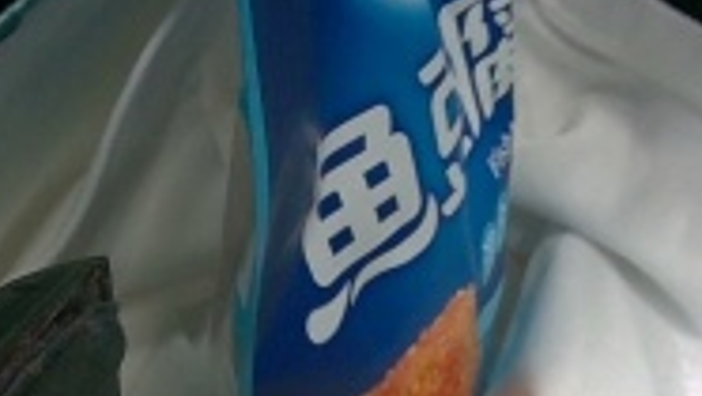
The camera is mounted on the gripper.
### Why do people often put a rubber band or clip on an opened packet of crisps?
It keeps air and moisture out so the crisps stay crunchy.

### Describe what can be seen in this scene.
A blue package with large white Chinese characters and an orange-brown food picture stands in the middle of the view. Pale, wrinkled material surrounds it on both sides. A dark greenish object pokes in at the lower left, and the image is somewhat blurry.

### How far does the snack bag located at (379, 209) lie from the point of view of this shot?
Looks like 161mm.

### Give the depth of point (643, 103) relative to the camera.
Roughly 303mm from the viewpoint.

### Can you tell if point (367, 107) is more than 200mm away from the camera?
No.

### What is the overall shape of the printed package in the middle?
Long and upright, roughly rectangular

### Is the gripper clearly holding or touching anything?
No clear grip or contact visible

